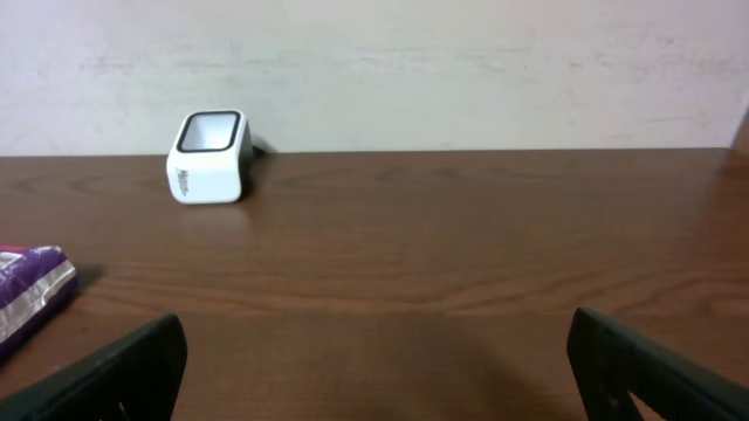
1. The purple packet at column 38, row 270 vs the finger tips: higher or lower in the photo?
Higher
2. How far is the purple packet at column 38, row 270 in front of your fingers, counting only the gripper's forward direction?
0.185 meters
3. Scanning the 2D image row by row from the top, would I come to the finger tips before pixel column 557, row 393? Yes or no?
Yes
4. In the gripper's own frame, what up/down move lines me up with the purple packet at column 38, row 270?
Down 0.103 meters
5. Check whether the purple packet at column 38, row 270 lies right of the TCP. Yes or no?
No
